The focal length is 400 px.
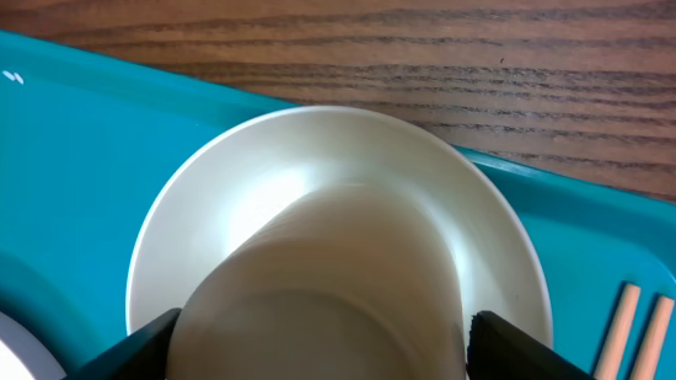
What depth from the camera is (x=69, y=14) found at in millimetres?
177

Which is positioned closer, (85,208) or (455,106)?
(455,106)

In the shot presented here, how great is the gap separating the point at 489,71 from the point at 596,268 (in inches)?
3.20

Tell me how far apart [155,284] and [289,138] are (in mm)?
62

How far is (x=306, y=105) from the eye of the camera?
16.1 centimetres

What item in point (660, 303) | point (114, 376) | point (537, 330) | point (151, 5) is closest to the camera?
point (114, 376)

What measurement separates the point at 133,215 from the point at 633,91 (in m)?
0.20

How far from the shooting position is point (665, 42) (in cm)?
13.9

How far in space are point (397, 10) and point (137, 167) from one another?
12.7cm

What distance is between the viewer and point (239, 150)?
0.12m

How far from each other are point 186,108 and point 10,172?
3.83 inches

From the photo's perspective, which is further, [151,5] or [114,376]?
[151,5]

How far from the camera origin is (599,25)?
142mm

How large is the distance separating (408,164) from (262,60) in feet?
0.27

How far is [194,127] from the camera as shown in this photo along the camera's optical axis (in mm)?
166

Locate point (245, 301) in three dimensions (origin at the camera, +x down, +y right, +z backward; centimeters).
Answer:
(1.9, -1.6, -6.9)

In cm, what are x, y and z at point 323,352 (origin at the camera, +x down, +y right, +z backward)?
(2.7, -0.2, -6.6)

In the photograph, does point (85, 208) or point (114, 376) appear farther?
point (85, 208)

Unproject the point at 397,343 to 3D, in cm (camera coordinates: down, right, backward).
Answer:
(2.6, 1.0, -6.7)

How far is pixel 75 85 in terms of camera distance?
0.17 meters

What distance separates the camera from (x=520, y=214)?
0.15 m

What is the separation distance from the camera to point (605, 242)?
144mm

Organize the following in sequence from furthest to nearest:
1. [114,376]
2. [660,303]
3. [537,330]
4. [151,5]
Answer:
[151,5] > [660,303] > [537,330] > [114,376]
